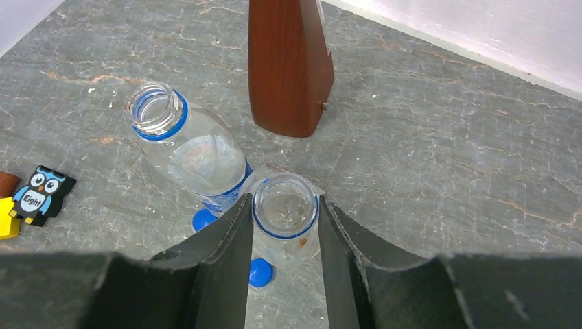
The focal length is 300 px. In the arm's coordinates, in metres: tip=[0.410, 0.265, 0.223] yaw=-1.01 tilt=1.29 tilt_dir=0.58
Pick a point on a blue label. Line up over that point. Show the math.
Blue label: pixel (219, 202)
Going straight down, the gripper lands at: (286, 198)
Error right in the image ≈ -0.061 m
Error up in the image ≈ 0.024 m
Image right, in the arm's axes = (cos(yaw), sin(yaw)) = (cos(-1.01), sin(-1.01)) = (0.532, -0.847)
Image up, in the arm's axes = (-sin(yaw), cos(yaw)) = (0.847, 0.532)
Move = error right × image right + error up × image up = -0.061 × (0.532, -0.847) + 0.024 × (0.847, 0.532) = (-0.012, 0.064) m
New position = tip + move = (0.410, 0.265) + (-0.012, 0.064) = (0.398, 0.329) m
Distance to move = √((-0.012)² + 0.064²) = 0.065 m
Already lined up (within 0.02 m)? 0.065 ≥ 0.02, so no
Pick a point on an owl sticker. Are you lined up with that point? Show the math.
Owl sticker: pixel (37, 199)
Going straight down, the gripper lands at: (286, 198)
Error right in the image ≈ -0.325 m
Error up in the image ≈ 0.061 m
Image right, in the arm's axes = (cos(yaw), sin(yaw)) = (cos(-1.01), sin(-1.01)) = (0.532, -0.847)
Image up, in the arm's axes = (-sin(yaw), cos(yaw)) = (0.847, 0.532)
Move = error right × image right + error up × image up = -0.325 × (0.532, -0.847) + 0.061 × (0.847, 0.532) = (-0.121, 0.308) m
New position = tip + move = (0.410, 0.265) + (-0.121, 0.308) = (0.289, 0.573) m
Distance to move = √((-0.121)² + 0.308²) = 0.331 m
Lined up (within 0.02 m)? 0.331 ≥ 0.02, so no
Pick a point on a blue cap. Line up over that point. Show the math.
Blue cap: pixel (261, 269)
Going straight down, the gripper lands at: (286, 198)
Error right in the image ≈ -0.040 m
Error up in the image ≈ -0.021 m
Image right, in the arm's axes = (cos(yaw), sin(yaw)) = (cos(-1.01), sin(-1.01)) = (0.532, -0.847)
Image up, in the arm's axes = (-sin(yaw), cos(yaw)) = (0.847, 0.532)
Move = error right × image right + error up × image up = -0.040 × (0.532, -0.847) + (-0.021) × (0.847, 0.532) = (-0.039, 0.023) m
New position = tip + move = (0.410, 0.265) + (-0.039, 0.023) = (0.371, 0.288) m
Distance to move = √((-0.039)² + 0.023²) = 0.045 m
Already lined up (within 0.02 m)? 0.045 ≥ 0.02, so no
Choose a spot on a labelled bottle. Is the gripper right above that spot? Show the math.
Labelled bottle: pixel (191, 149)
Going straight down, the gripper lands at: (286, 198)
Error right in the image ≈ -0.057 m
Error up in the image ≈ 0.035 m
Image right, in the arm's axes = (cos(yaw), sin(yaw)) = (cos(-1.01), sin(-1.01)) = (0.532, -0.847)
Image up, in the arm's axes = (-sin(yaw), cos(yaw)) = (0.847, 0.532)
Move = error right × image right + error up × image up = -0.057 × (0.532, -0.847) + 0.035 × (0.847, 0.532) = (-0.001, 0.067) m
New position = tip + move = (0.410, 0.265) + (-0.001, 0.067) = (0.409, 0.332) m
Distance to move = √((-0.001)² + 0.067²) = 0.067 m
Lined up (within 0.02 m)? 0.067 ≥ 0.02, so no
